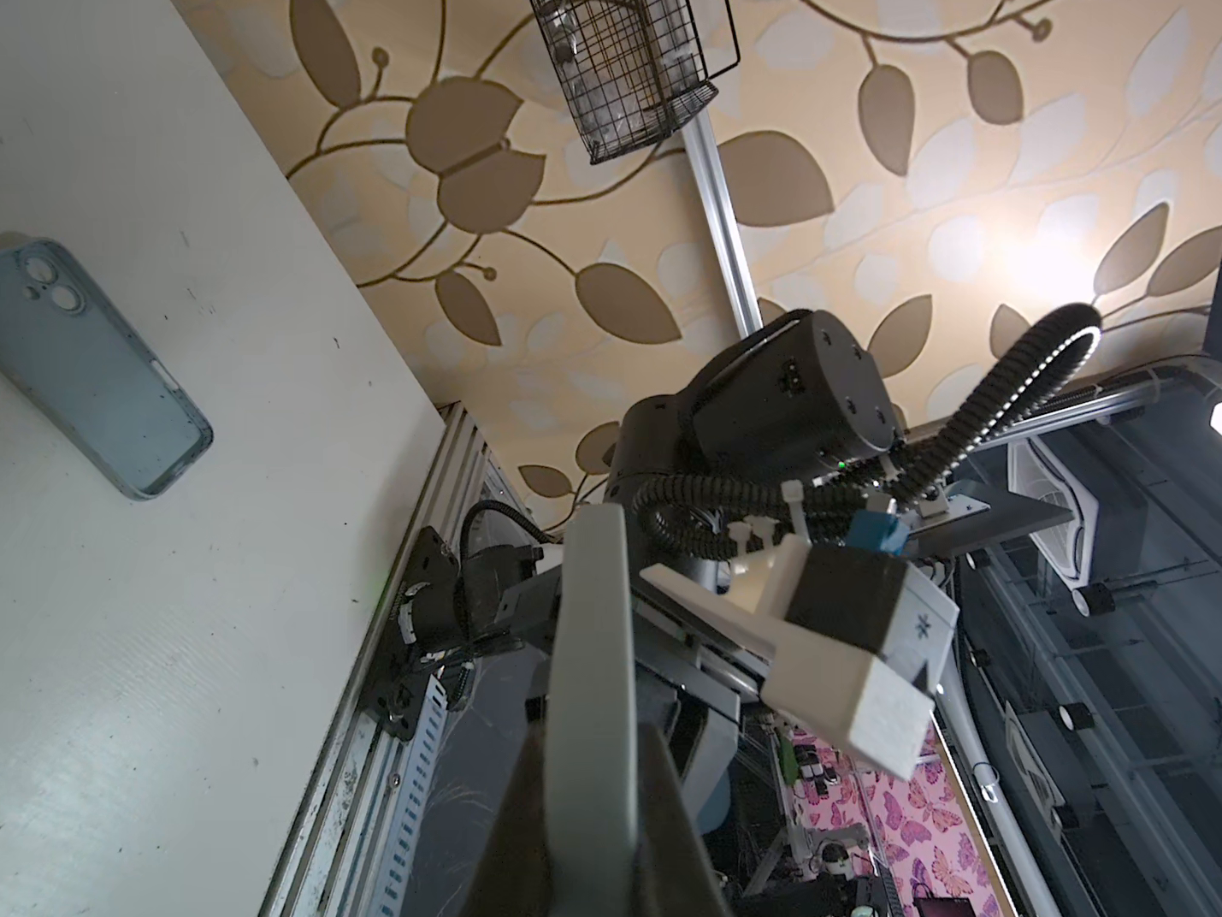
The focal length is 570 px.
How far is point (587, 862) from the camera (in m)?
0.07
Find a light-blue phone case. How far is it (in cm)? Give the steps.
Position in the image: (77, 360)
Edges: (34, 403), (121, 315)
Size in pixels = sqrt((121 - 34)^2 + (403 - 315)^2) = 124 px
Real size ≈ 7.6 cm
Depth = focal length * real size / size in pixels = 570 * 7.6 / 124 = 34.9 cm
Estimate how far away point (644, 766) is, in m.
0.08
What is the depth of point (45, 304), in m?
0.34
